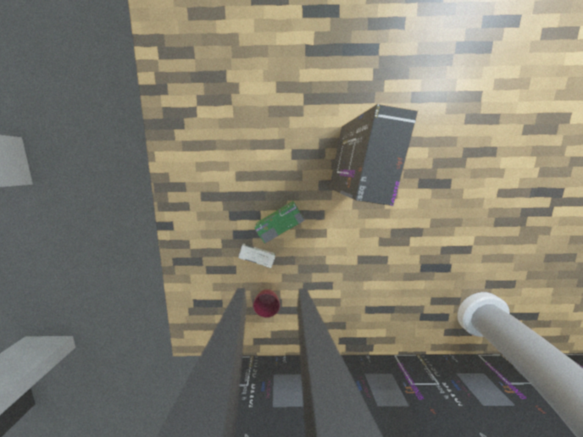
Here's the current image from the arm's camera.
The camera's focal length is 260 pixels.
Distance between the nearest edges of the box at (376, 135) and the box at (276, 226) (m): 0.067
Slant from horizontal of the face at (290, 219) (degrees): 0
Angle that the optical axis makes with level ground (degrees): 78
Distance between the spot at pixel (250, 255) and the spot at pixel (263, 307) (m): 0.114
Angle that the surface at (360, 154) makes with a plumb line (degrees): 0
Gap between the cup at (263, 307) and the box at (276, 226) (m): 0.099
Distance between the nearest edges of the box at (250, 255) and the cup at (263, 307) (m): 0.045
